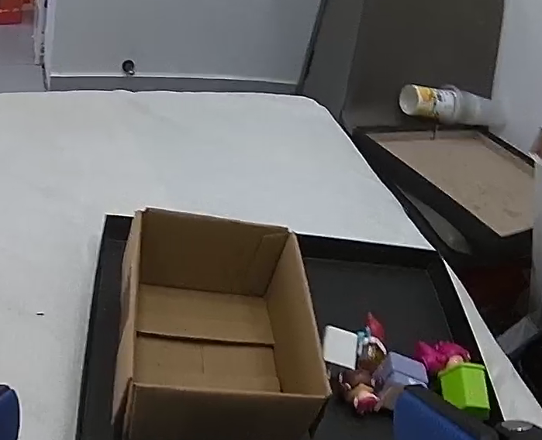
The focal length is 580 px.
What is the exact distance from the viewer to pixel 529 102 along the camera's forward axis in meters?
1.16

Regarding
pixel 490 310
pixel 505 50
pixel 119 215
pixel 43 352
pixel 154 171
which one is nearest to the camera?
pixel 43 352

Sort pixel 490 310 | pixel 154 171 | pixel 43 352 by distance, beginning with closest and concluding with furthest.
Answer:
pixel 43 352, pixel 154 171, pixel 490 310

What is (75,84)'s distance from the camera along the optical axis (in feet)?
5.95

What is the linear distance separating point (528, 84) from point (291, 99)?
553mm

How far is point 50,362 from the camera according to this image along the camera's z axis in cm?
47.0

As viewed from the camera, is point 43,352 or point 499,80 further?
point 499,80

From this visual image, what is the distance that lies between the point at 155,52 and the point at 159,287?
57.96 inches

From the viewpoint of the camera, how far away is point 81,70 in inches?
71.48

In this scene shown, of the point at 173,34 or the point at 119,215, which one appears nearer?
the point at 119,215

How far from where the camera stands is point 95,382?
462 millimetres

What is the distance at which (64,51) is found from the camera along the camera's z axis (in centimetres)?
175.7

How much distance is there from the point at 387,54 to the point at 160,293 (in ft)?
2.49

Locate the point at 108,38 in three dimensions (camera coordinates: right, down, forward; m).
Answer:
(-0.522, -0.604, 1.779)

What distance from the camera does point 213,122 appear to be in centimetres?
90.1

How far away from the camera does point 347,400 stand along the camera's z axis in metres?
0.51

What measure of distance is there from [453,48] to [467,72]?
0.236 ft

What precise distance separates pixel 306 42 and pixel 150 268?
163.7cm

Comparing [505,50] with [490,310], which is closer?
[490,310]

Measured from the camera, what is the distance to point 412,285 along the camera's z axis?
26.78 inches

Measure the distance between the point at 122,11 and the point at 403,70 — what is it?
1.03 meters

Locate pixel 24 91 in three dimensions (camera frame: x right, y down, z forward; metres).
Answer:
(-0.814, -0.443, 1.774)

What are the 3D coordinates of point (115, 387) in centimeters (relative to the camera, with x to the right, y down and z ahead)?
(-12.3, 13.4, 43.5)
